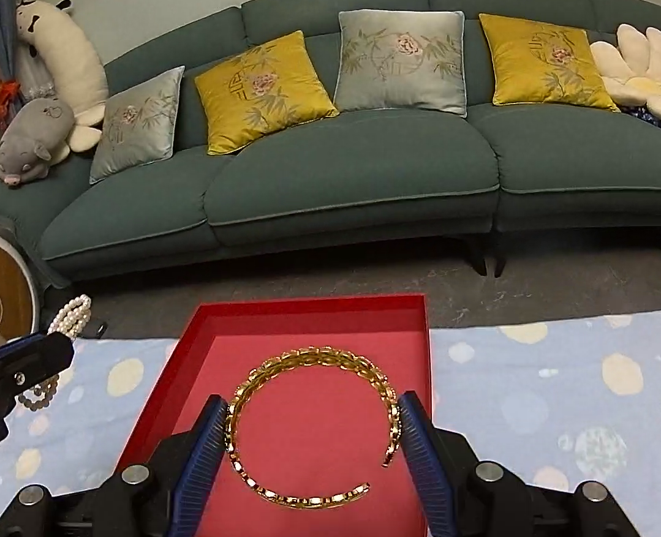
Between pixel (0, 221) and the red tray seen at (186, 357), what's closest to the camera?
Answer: the red tray seen at (186, 357)
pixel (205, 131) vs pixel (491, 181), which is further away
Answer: pixel (205, 131)
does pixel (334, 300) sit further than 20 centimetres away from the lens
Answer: yep
